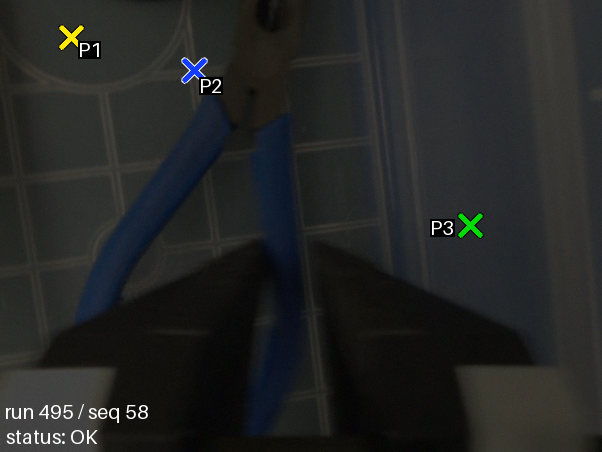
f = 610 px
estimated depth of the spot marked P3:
18.4 cm
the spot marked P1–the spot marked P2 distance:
3.6 cm
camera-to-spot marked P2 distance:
17.6 cm
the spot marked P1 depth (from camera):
17.4 cm
